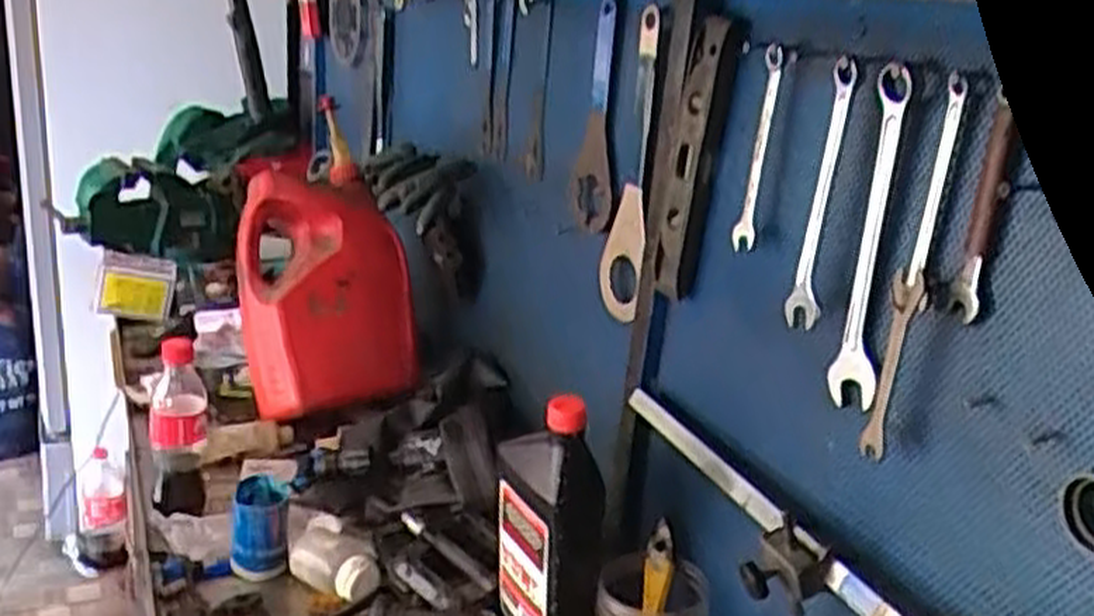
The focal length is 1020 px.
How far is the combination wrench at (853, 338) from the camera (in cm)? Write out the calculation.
Opposite edges: (884, 66), (844, 403)
Actual size across the line of sight ≈ 21.4 cm
Apparent size = √((884 - 844)² + (403 - 66)²) = 339 px
Depth = focal length × actual size / apparent size = 1020 × 21.4 / 339 = 64.4 cm
